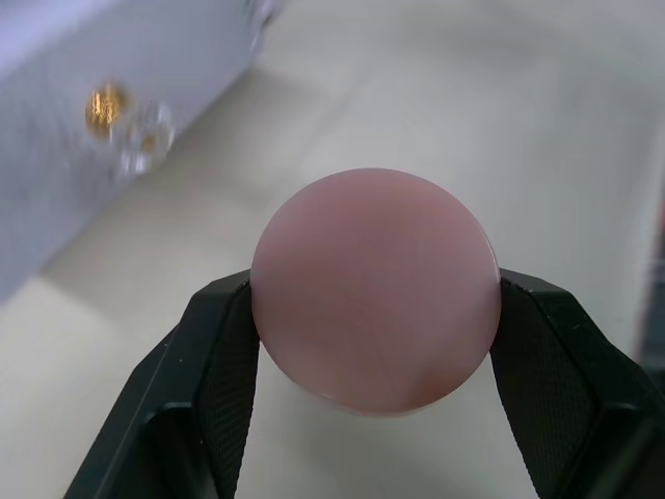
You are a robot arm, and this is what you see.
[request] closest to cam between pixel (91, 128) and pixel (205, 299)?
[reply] It looks like pixel (205, 299) is nearer.
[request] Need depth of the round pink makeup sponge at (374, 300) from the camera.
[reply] It's 77 millimeters away.
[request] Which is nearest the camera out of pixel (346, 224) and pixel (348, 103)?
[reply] Pixel (346, 224), I think.
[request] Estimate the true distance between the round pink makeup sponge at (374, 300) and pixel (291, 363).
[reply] About 20 millimeters, straight-line.
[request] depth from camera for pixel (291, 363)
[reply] Around 77 millimeters.
